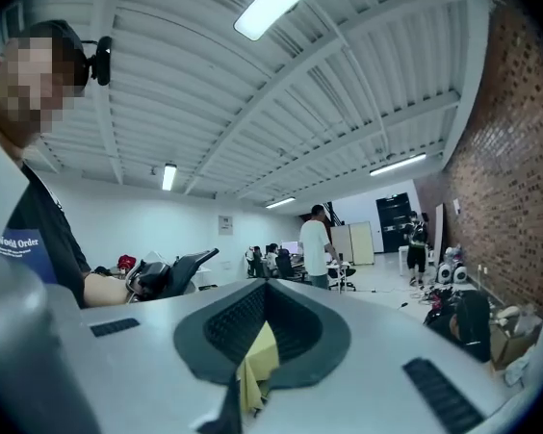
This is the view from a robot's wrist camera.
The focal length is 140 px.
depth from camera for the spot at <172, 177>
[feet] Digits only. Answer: 7.5
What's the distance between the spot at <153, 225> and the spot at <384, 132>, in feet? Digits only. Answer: 16.4
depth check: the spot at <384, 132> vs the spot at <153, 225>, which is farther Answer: spot at <153, 225>
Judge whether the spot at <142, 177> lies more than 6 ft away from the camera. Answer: yes
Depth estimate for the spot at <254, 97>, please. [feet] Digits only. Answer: 4.4
